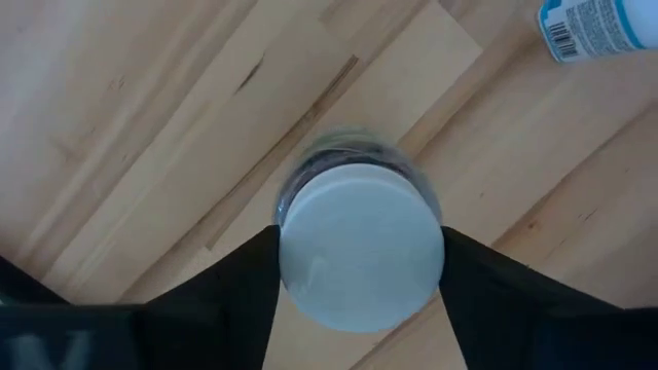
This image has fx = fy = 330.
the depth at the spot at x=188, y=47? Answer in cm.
Estimated at 19.1 centimeters.
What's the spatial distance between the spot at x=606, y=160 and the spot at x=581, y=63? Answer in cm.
6.3 centimeters
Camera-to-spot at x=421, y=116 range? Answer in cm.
20.0 centimeters from the camera.
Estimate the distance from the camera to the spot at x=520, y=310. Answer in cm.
Close to 6.5 centimeters.
